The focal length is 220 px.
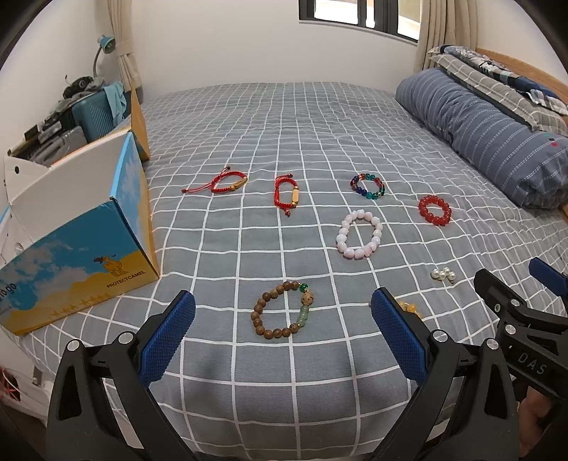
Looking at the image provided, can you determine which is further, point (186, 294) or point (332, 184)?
point (332, 184)

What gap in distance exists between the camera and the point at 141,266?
0.195 metres

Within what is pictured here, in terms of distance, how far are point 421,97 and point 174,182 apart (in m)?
0.967

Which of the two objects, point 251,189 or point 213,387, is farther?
point 251,189

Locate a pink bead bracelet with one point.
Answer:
[359,233]

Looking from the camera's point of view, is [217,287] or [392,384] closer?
[392,384]

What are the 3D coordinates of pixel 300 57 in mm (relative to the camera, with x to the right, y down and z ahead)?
(98, -931, 874)

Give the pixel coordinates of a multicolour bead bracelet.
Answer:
[367, 186]

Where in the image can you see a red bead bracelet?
(433,209)

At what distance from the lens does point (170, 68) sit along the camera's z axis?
86.3cm

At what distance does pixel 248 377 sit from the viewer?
146 mm

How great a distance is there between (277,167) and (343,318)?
0.948ft

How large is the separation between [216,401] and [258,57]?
1.304m

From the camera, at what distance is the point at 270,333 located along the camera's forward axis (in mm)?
173

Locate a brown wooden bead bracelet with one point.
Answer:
(283, 309)

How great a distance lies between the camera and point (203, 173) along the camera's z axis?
0.375 metres

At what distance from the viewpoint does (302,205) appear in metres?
0.302

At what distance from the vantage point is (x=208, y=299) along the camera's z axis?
0.664ft

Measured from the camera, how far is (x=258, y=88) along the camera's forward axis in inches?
36.16

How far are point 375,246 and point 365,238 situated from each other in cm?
1.9

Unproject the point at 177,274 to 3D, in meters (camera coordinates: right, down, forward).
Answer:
(-0.117, 0.047, 0.221)
